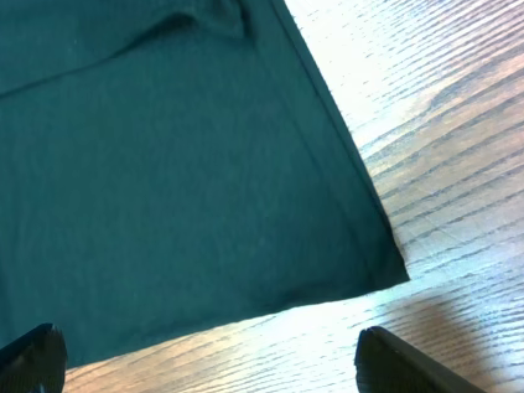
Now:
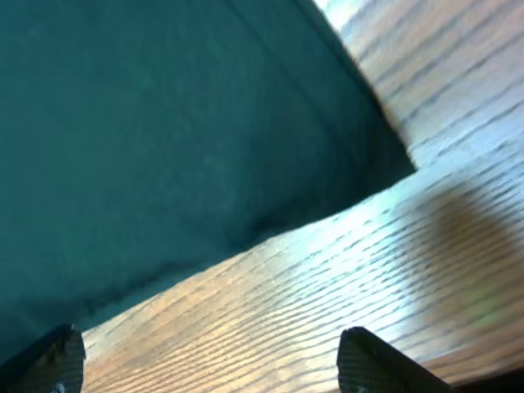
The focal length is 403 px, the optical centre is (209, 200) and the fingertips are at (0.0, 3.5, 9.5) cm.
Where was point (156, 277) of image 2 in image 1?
[195, 321]
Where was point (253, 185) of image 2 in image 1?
[290, 264]
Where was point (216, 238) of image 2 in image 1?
[252, 298]
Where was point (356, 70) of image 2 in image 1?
[379, 203]
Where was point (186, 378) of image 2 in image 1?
out of view
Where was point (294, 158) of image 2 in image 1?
[325, 252]
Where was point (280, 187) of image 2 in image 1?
[310, 270]
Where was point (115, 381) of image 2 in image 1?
out of view
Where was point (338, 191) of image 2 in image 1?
[354, 283]
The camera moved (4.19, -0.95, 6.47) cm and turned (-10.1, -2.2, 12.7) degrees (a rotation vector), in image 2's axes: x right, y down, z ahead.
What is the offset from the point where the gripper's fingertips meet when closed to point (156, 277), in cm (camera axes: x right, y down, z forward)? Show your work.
Same point in image 1: (195, 321)
Lens distortion: small
With the camera's turn undone = (195, 321) rotated by (10.1, 2.2, -12.7) degrees = (229, 246)
Parallax in x = 229 - 156 = 73 px
Pixels from centre = 229 - 209 = 20 px
Depth = (focal length * move right - pixels from centre * move ahead) / parallax = (403 * 4.19 - 20 * 6.47) / 73 = (1688.57 - 129.4) / 73 = 1559.17 / 73 = 21.4 cm
Right of the camera = (x - centre x) * depth / focal length = (156 - 209) * 21.4 / 403 = -2.8 cm
Down from the camera = (y - centre y) * depth / focal length = (277 - 200) * 21.4 / 403 = 4.1 cm
From the fingertips = (right, down, depth) - fingertips = (-2.8, 4.1, 21.4) - (0.0, 3.5, 9.5) = (-2.8, 0.6, 11.9) cm
Between the fingers? no
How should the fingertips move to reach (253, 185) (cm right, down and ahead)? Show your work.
Same point in image 1: (290, 264)
Lens distortion: small
With the camera's turn undone = (290, 264) rotated by (10.1, 2.2, -12.7) degrees = (310, 172)
Parallax in x = 310 - 253 = 57 px
Pixels from centre = 310 - 209 = 101 px
Depth = (focal length * move right - pixels from centre * move ahead) / parallax = (403 * 4.19 - 101 * 6.47) / 57 = (1688.57 - 653.47) / 57 = 1035.1 / 57 = 18.2 cm
Right of the camera = (x - centre x) * depth / focal length = (253 - 209) * 18.2 / 403 = 2.0 cm
Down from the camera = (y - centre y) * depth / focal length = (185 - 200) * 18.2 / 403 = -0.7 cm
From the fingertips = (right, down, depth) - fingertips = (2.0, -0.7, 18.2) - (0.0, 3.5, 9.5) = (2.0, -4.2, 8.7) cm
Between the fingers? no
